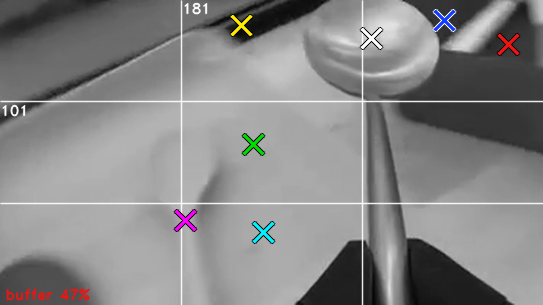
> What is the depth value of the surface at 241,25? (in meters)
about 0.401 meters
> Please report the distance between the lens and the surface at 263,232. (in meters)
about 0.274 meters
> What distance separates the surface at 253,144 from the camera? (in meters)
about 0.318 meters
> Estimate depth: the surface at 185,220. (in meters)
about 0.268 meters
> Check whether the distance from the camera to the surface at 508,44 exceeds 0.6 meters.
no
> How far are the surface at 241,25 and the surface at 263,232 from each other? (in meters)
about 0.193 meters
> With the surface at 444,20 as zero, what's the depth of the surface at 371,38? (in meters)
about -0.222 meters
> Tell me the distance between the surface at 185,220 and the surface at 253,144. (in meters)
about 0.074 meters
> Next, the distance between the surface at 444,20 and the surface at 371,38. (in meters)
about 0.253 meters
